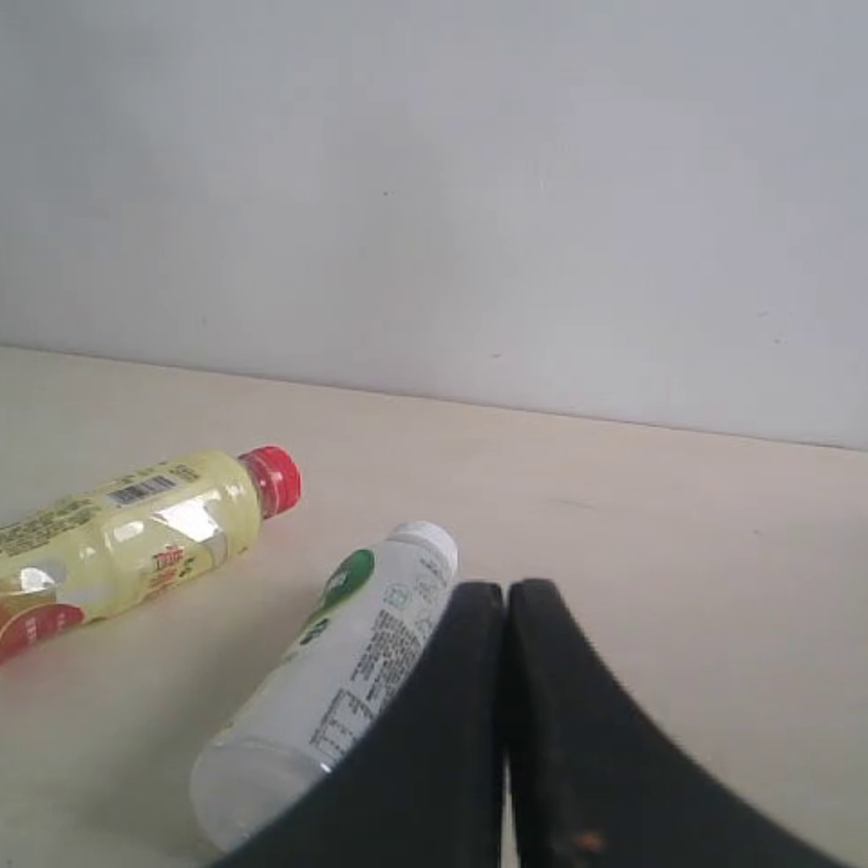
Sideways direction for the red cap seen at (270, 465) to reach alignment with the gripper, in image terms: right.
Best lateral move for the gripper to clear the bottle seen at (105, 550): right.
